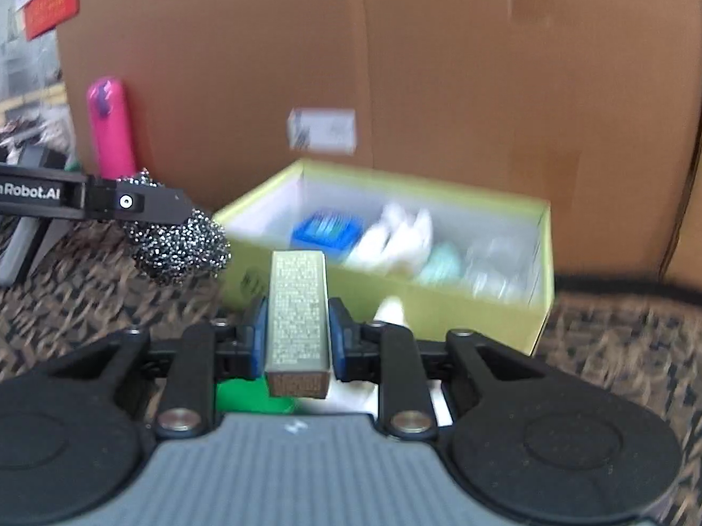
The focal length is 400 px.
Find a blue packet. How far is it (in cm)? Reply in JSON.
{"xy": [326, 232], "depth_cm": 37.5}
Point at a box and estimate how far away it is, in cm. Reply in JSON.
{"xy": [464, 317], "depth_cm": 24.1}
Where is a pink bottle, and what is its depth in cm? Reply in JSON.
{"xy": [111, 131], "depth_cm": 57.1}
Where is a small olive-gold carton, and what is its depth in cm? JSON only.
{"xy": [298, 322], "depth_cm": 11.8}
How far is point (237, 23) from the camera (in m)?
0.419
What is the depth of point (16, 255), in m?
0.402
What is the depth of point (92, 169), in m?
0.734
